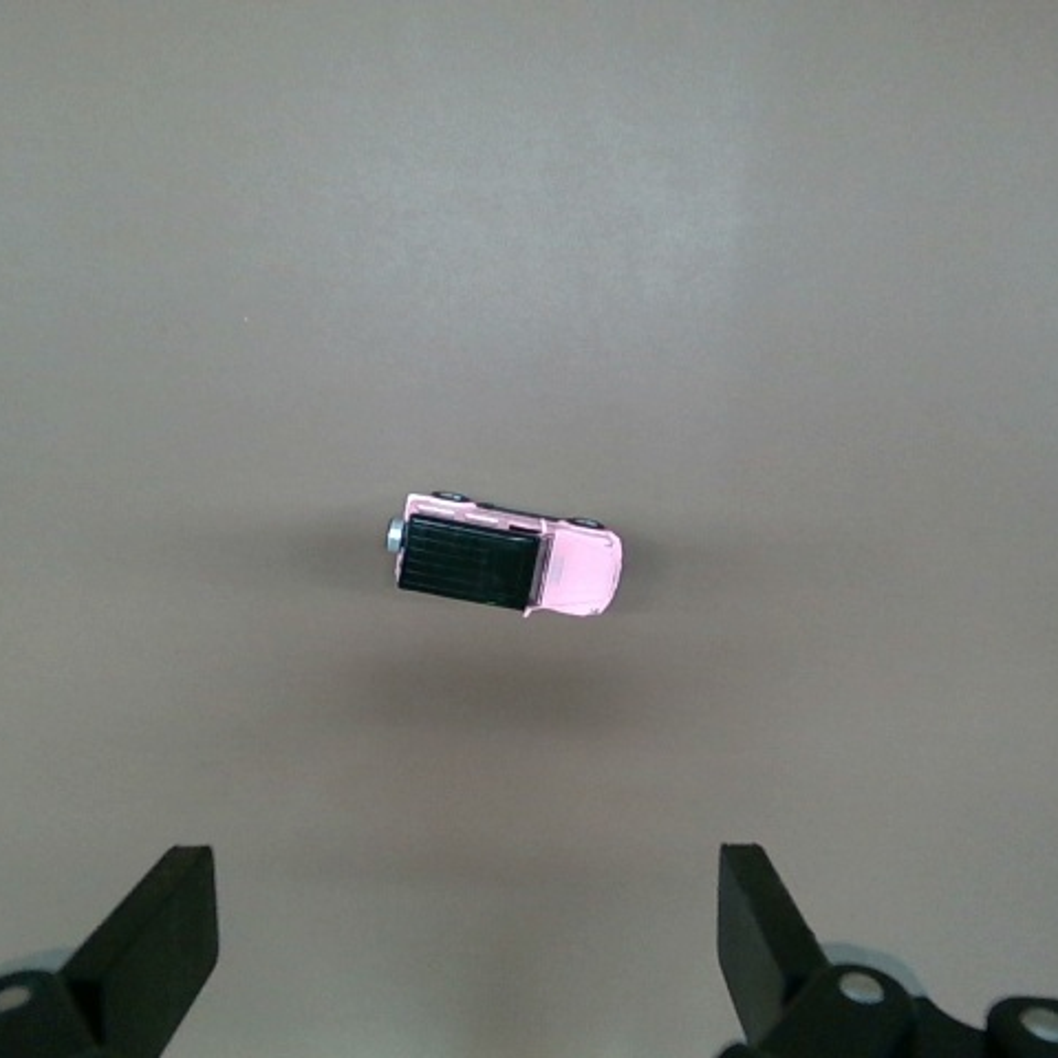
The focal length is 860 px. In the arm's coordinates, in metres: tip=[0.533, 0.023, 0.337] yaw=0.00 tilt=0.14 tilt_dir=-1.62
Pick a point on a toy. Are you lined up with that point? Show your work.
Toy: at (479, 552)
Going straight down, the gripper lands at: (506, 524)
Error right in the image ≈ -0.015 m
Error up in the image ≈ -0.014 m
Image right, in the arm's axes = (cos(yaw), sin(yaw)) = (cos(0.00), sin(0.00)) = (1.000, 0.000)
Image up, in the arm's axes = (-sin(yaw), cos(yaw)) = (0.000, 1.000)
Move = error right × image right + error up × image up = -0.015 × (1.000, 0.000) + (-0.014) × (0.000, 1.000) = (-0.015, -0.014) m
Goal = tip + move = (0.533, 0.023) + (-0.015, -0.014) = (0.518, 0.009) m
Length of the move = √((-0.015)² + (-0.014)²) = 0.021 m
Lined up (within 0.02 m)? 0.021 ≥ 0.02, so no
